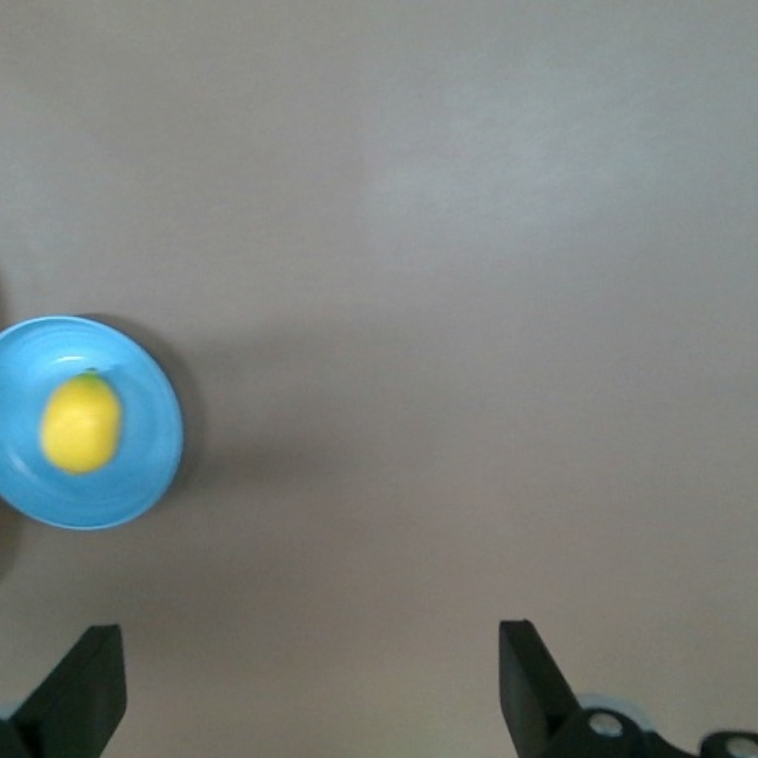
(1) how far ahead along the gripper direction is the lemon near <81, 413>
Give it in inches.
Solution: 14.4 inches
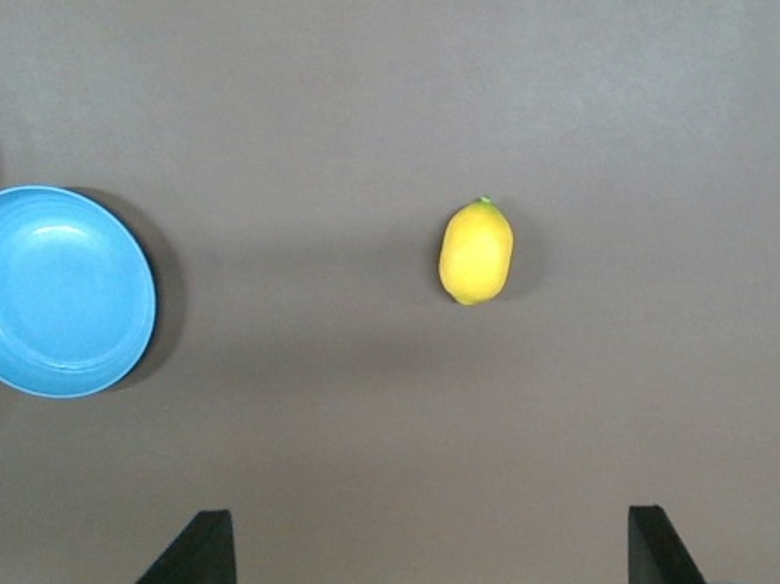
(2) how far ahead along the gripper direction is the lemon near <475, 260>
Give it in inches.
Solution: 15.3 inches
